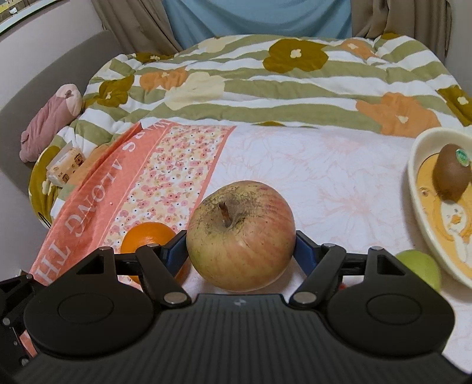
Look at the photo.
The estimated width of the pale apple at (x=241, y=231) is 60 millimetres.
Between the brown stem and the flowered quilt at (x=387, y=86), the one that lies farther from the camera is the flowered quilt.
